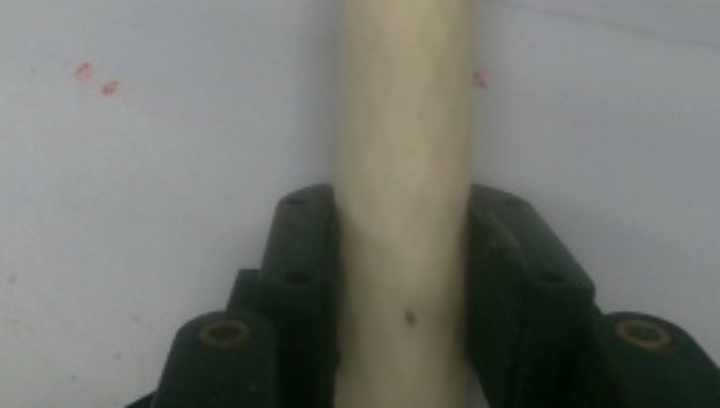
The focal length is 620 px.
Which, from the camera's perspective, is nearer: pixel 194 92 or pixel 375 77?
pixel 375 77

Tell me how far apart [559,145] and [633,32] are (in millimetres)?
29

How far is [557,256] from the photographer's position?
3.01 inches

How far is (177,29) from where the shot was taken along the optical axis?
123mm

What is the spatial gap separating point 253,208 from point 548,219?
56 millimetres

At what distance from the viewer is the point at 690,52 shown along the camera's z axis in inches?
4.90

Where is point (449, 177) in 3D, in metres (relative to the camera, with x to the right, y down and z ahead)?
(0.013, -0.004, 0.089)

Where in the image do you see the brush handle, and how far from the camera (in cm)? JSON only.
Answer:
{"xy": [401, 165], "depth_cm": 8.8}

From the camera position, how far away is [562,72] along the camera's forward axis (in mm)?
123

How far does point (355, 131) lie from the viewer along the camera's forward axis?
0.091 meters

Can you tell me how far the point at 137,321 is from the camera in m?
0.111

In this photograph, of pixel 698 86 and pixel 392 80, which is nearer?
pixel 392 80

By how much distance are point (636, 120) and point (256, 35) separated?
0.251 feet

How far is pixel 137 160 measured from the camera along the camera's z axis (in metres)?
0.117

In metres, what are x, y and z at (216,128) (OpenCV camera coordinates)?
(-0.028, -0.014, 0.119)

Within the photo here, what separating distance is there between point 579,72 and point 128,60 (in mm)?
89

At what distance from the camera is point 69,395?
0.108 m
